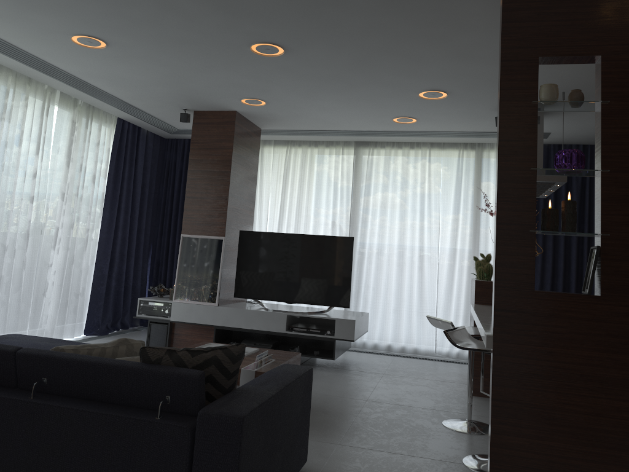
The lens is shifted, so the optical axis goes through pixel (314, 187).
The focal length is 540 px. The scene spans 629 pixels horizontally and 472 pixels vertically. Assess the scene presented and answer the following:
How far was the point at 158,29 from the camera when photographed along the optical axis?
12.4ft

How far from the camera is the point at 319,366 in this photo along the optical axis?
17.6ft

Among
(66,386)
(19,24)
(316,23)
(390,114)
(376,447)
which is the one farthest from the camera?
(390,114)

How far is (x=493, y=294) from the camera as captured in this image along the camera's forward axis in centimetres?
257

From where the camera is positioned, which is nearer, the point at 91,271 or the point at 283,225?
the point at 91,271

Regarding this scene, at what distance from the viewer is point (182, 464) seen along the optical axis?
1894mm

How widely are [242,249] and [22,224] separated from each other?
212 cm

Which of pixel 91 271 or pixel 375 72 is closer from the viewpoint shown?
pixel 375 72

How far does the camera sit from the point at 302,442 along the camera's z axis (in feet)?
8.70

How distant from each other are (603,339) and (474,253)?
4016mm

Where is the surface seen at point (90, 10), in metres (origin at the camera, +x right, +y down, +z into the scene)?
(-1.46, -1.16, 3.55)

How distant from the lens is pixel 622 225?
2.44 m

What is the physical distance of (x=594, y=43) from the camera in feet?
8.46

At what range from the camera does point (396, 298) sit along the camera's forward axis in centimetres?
654

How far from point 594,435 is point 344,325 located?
2942 mm

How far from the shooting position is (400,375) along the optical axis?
5.18 m

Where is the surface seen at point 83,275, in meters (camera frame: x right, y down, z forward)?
(-2.55, 0.97, 5.98)

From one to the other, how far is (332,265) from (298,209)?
5.47 ft

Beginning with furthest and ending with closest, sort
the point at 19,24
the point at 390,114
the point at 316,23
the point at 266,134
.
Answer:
the point at 266,134 > the point at 390,114 > the point at 19,24 > the point at 316,23

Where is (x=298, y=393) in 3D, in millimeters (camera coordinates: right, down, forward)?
(-74, 966, 2552)

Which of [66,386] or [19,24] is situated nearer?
[66,386]

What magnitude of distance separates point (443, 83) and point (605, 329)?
2553 millimetres

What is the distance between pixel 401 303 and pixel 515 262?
13.5ft
